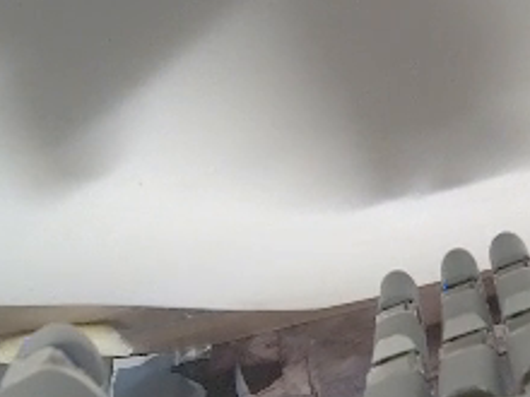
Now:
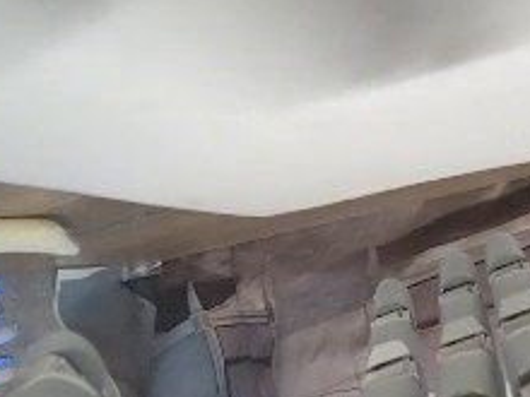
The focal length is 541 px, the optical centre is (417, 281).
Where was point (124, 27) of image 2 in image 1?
[170, 190]
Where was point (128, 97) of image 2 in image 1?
[176, 237]
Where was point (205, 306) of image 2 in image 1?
[252, 390]
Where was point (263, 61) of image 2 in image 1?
[303, 201]
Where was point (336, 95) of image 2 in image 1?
[375, 218]
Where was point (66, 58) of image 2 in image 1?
[117, 216]
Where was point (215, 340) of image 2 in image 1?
out of view
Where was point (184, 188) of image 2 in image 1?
[230, 296]
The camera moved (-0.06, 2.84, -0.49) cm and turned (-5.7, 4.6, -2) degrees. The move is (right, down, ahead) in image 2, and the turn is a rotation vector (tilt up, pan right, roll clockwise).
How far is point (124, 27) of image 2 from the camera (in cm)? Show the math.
In image 1: (170, 190)
Lens distortion: small, but non-square pixels can throw off triangulation
Estimated depth: about 18.3 cm
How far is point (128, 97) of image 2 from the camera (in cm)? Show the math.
In image 1: (176, 237)
Lens distortion: small, but non-square pixels can throw off triangulation
Estimated depth: about 23.8 cm
